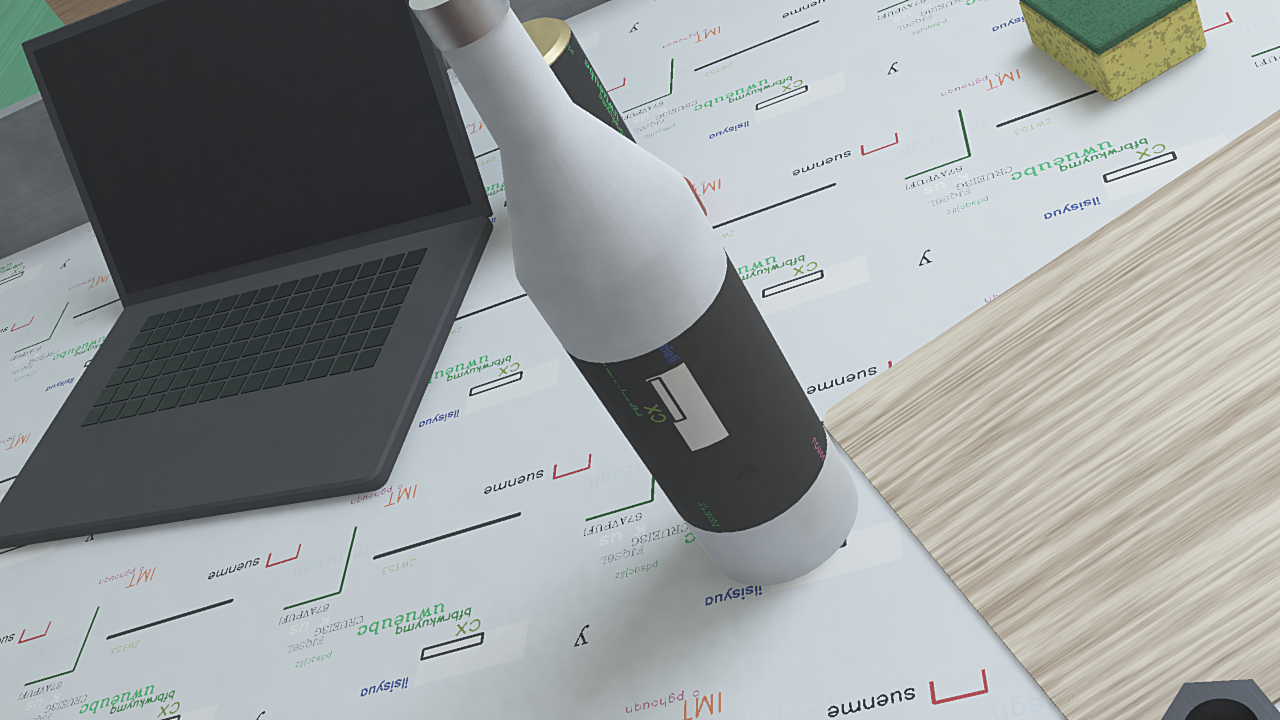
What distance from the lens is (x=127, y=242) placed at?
3.597 ft

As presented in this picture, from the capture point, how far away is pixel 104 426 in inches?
39.34

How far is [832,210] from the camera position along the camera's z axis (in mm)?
813

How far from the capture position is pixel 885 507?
2.104 feet

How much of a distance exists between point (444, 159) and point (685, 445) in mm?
444

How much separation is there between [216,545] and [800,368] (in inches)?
14.79

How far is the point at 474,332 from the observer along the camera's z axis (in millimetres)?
892

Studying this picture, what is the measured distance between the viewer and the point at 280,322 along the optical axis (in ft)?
3.237

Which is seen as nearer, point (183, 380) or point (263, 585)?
point (263, 585)

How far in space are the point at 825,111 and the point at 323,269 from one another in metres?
0.375

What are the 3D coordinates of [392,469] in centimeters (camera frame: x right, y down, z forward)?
(-14.4, 6.4, 82.7)

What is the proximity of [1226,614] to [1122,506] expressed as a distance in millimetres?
67

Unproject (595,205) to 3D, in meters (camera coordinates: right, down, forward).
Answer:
(-0.016, -0.056, 0.518)

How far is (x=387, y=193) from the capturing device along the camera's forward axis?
988mm

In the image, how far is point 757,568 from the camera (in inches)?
24.91

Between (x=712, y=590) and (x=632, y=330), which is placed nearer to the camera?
(x=632, y=330)

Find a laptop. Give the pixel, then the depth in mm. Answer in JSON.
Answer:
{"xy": [251, 255], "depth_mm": 1053}

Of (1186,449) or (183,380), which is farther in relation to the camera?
(183,380)
